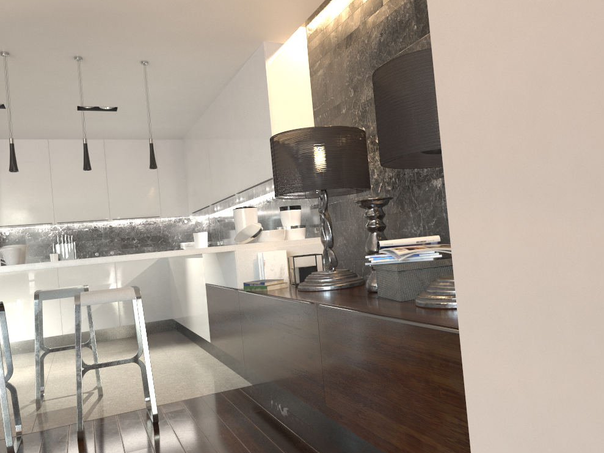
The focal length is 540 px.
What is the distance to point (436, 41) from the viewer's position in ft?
3.70

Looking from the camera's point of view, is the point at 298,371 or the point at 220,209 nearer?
the point at 298,371

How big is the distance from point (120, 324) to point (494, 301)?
6449mm

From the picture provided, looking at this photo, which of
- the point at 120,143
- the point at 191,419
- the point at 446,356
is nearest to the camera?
the point at 446,356

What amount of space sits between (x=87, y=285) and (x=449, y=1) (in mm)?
3763

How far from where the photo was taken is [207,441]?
2.86 meters

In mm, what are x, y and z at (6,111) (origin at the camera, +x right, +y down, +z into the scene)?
(-2851, -1118, 5569)

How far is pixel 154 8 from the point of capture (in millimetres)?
3444

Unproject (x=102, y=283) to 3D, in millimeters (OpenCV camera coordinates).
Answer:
(-2385, 692, 6807)

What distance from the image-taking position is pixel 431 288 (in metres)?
2.05

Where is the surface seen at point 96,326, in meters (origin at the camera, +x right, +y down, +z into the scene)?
(-2.44, 1.20, 6.75)

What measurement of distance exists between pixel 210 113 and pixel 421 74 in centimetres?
428

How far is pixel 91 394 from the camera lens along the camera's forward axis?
416 centimetres

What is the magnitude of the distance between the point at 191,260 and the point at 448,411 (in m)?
4.20

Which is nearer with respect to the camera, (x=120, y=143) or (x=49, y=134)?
(x=49, y=134)

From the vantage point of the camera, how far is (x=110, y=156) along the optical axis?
7162 mm

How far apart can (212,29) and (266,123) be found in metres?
0.76

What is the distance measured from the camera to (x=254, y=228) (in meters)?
4.11

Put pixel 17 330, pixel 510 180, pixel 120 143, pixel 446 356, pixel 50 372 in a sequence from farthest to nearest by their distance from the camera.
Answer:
pixel 120 143
pixel 17 330
pixel 50 372
pixel 446 356
pixel 510 180

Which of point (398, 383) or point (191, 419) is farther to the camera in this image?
point (191, 419)

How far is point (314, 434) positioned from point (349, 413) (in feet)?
1.73

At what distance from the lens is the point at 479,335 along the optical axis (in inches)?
42.1

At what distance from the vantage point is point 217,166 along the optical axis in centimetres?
575
